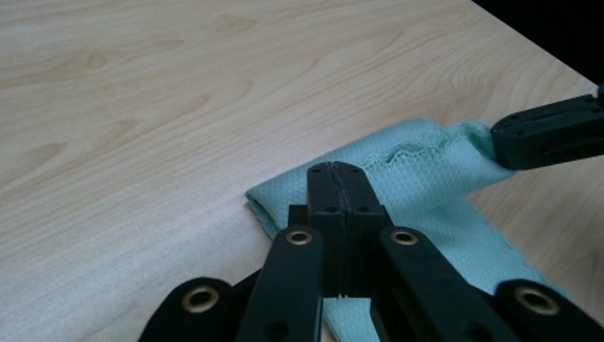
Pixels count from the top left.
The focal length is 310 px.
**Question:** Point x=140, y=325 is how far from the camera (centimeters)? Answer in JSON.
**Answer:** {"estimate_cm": 12.5}

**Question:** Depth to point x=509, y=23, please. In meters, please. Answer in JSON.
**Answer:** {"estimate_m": 0.417}

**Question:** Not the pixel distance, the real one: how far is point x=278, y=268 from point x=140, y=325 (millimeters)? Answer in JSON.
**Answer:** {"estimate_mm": 97}

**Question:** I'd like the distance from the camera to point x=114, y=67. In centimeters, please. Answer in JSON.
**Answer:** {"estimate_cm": 19.8}

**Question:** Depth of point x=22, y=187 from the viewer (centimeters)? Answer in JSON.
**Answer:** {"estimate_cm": 14.5}

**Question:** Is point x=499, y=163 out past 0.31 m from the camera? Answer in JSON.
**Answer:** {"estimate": false}

